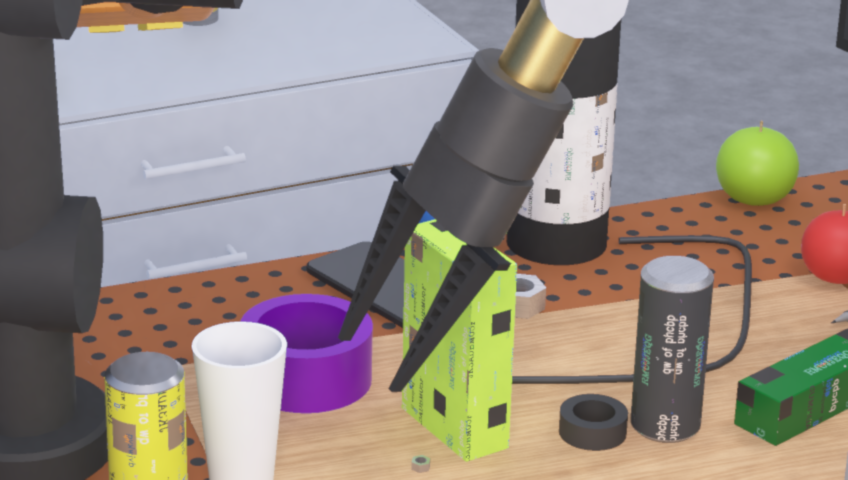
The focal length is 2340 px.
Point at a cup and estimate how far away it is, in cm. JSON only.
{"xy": [240, 398], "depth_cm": 162.0}
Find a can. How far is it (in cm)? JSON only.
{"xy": [671, 348], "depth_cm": 170.0}
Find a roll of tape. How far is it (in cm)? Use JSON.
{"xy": [329, 359], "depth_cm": 175.1}
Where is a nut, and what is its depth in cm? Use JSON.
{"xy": [420, 464], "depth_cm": 169.4}
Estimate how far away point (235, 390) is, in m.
1.617
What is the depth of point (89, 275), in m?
1.643
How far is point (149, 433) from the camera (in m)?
1.551
